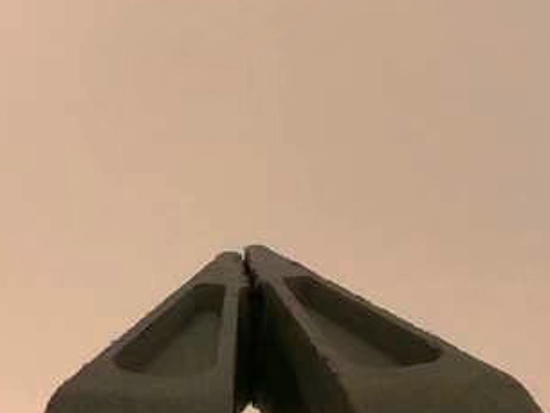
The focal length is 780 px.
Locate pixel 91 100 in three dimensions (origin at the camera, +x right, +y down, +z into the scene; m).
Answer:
(-0.144, -0.083, 0.595)

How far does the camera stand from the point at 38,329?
663mm

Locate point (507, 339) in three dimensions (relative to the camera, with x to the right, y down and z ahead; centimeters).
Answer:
(19.0, 10.9, 67.9)

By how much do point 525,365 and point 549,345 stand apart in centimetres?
2.6

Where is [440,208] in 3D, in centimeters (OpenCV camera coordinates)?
(12.8, 0.0, 63.6)

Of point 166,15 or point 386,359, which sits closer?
point 386,359

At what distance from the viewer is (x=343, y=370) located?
0.091 m

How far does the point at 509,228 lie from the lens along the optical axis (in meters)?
0.644

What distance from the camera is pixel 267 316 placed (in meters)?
0.118

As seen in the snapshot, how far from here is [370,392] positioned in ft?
0.282

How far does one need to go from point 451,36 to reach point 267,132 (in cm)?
15.4

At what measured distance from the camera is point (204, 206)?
62.9cm

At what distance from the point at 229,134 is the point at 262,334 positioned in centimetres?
49.2

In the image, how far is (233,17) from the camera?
576 millimetres

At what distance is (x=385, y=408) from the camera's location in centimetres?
8.3

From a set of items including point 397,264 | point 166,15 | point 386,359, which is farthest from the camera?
point 397,264

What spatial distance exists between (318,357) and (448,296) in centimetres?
58.8

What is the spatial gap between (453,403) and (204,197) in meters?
0.547

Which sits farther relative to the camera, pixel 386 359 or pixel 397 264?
pixel 397 264

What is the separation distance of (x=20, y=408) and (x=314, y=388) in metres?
0.658

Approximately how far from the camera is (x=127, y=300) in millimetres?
656

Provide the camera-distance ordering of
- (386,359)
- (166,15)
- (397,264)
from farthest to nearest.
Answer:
(397,264), (166,15), (386,359)
